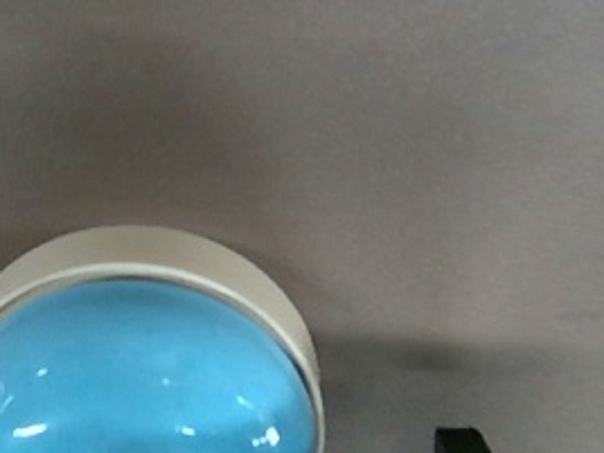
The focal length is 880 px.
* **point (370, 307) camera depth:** 150 mm
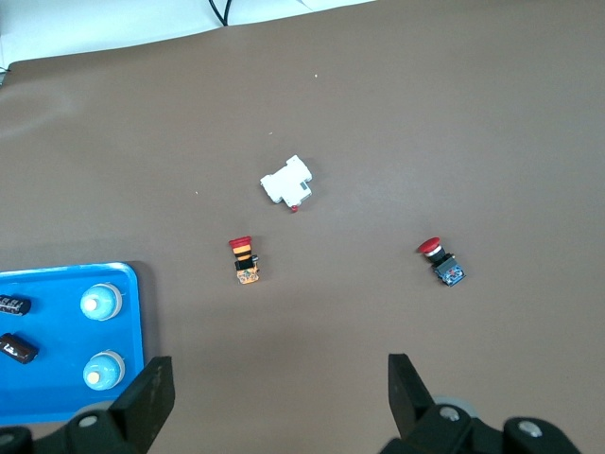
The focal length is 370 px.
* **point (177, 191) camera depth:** 649 mm
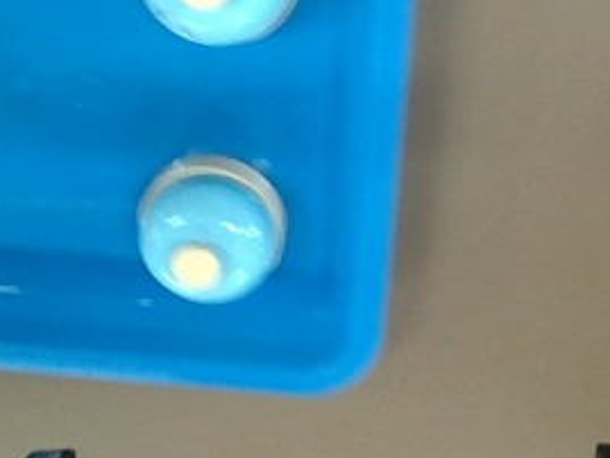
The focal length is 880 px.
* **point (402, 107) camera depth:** 346 mm
